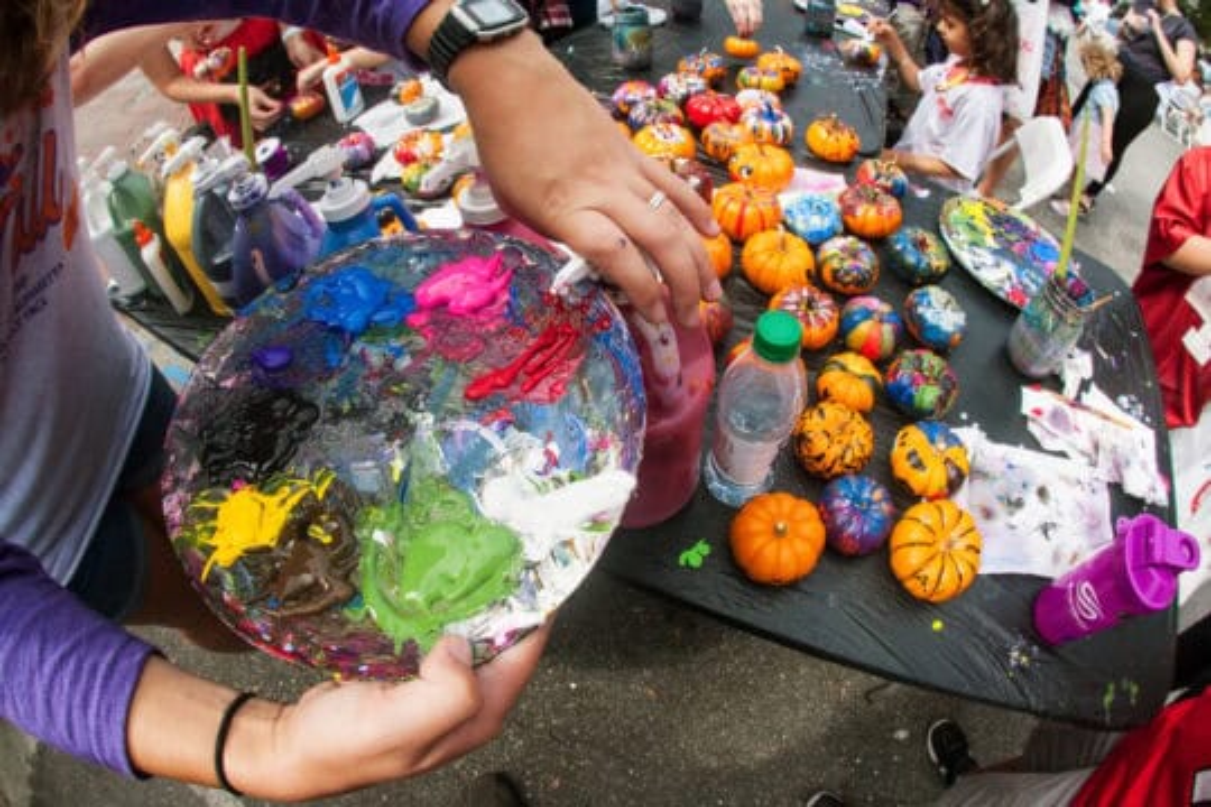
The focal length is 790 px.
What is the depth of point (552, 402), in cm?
60.7
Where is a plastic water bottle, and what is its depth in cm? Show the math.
Pixel: (756, 409)
Edge pixels: (727, 503), (786, 312)
Size in the image = √((786 − 727)² + (503 − 312)²) = 200 px
Real size ≈ 19.5 cm
Distance from the camera = focal length × real size / size in the image = 790 × 19.5 / 200 = 77.0 cm
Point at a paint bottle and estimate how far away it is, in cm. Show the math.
Pixel: (669, 415)
Edge pixels: (662, 521), (667, 303)
Size in the image = √((667 − 662)² + (521 − 303)²) = 218 px
Real size ≈ 18.5 cm
Distance from the camera = focal length × real size / size in the image = 790 × 18.5 / 218 = 67.0 cm
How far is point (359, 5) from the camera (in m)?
0.640
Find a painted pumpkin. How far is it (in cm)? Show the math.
Pixel: (777, 539)
Edge pixels: (732, 548), (824, 527)
Size in the image = √((824 − 732)² + (548 − 527)²) = 94 px
Real size ≈ 9.1 cm
Distance from the camera = focal length × real size / size in the image = 790 × 9.1 / 94 = 76.5 cm
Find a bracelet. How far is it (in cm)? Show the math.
Pixel: (223, 738)
Edge pixels: (220, 785), (236, 696)
Size in the image = √((236 − 220)² + (785 − 696)²) = 90 px
Real size ≈ 5.1 cm
Distance from the camera = focal length × real size / size in the image = 790 × 5.1 / 90 = 44.8 cm
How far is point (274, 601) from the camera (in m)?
0.519
